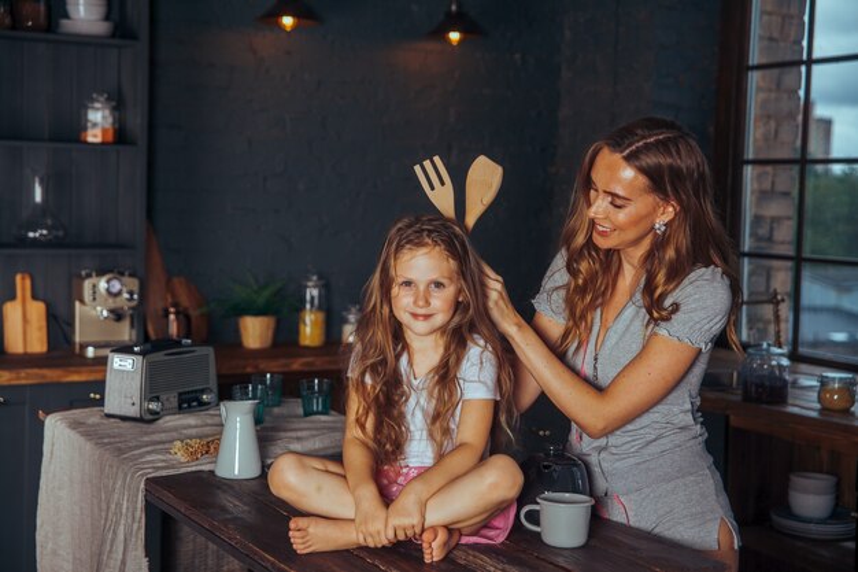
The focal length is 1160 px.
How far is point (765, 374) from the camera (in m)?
3.97
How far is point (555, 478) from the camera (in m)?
2.13
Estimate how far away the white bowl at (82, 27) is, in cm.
435.9
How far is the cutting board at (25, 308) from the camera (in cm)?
437.5
